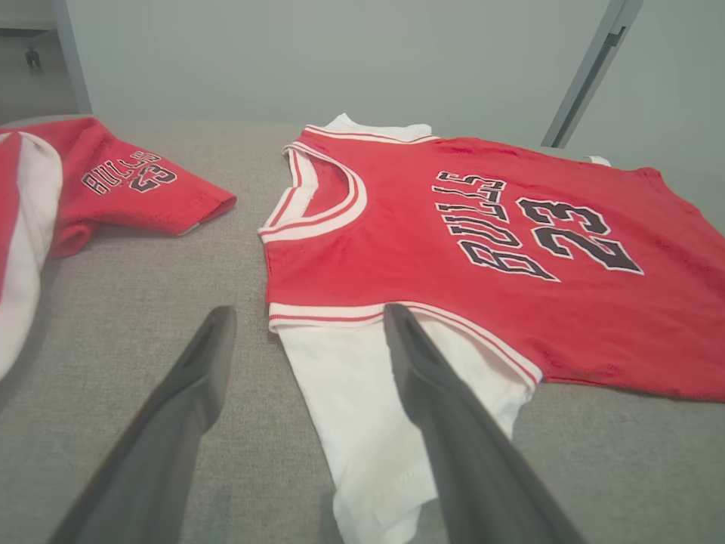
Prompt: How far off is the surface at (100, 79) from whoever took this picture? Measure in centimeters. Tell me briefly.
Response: I'd estimate 66.5 cm.

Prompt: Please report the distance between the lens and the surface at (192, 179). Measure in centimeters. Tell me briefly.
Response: Its depth is about 27.6 cm.

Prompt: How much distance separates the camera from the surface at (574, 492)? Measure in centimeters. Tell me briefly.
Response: Around 19.5 cm.

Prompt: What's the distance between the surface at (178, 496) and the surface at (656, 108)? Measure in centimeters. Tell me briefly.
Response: I get 114.4 cm.

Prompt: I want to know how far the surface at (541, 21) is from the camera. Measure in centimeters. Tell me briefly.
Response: Depth: 73.6 cm.

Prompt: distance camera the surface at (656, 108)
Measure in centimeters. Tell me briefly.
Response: 88.7 cm from the camera.

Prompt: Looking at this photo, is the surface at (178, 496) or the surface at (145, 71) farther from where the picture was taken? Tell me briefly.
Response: Looks like the surface at (145, 71).

